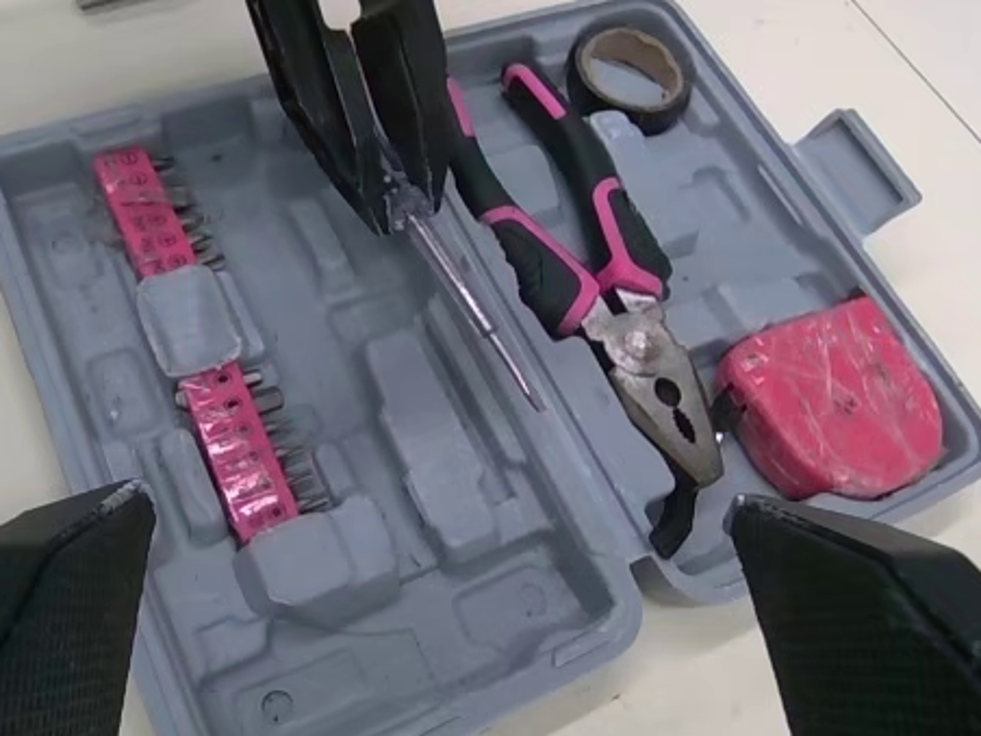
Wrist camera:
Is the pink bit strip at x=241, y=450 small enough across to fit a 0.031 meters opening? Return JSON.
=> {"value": true}
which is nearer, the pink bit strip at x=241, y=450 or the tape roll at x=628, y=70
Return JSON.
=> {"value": "pink bit strip"}
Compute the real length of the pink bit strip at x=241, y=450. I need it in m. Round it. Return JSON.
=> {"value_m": 0.04}
